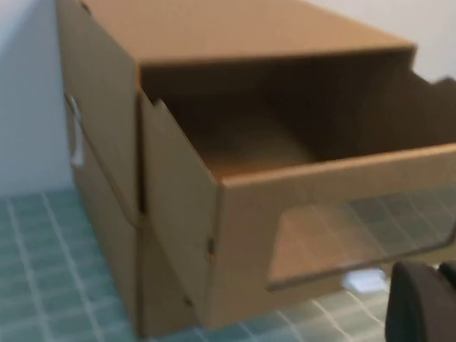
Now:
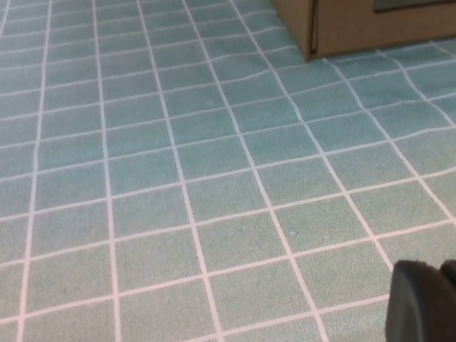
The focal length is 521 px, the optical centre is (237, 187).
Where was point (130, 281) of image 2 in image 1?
out of view
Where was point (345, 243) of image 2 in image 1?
out of view
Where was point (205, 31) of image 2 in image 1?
[47, 304]
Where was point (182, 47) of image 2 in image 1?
[24, 327]
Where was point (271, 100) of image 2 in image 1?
out of view
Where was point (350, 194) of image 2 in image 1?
out of view
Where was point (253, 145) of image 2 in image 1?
out of view
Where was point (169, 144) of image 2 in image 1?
out of view
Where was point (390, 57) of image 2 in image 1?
[206, 336]
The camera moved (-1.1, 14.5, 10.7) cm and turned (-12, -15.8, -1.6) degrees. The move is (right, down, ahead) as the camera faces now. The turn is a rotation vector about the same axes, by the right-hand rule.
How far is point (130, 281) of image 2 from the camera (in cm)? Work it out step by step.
Match in image 1: out of view, so can't triangulate
Depth by eye ≈ 27.6 cm
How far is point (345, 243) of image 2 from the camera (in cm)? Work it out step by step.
Match in image 1: out of view, so can't triangulate
Depth by eye ≈ 28.3 cm
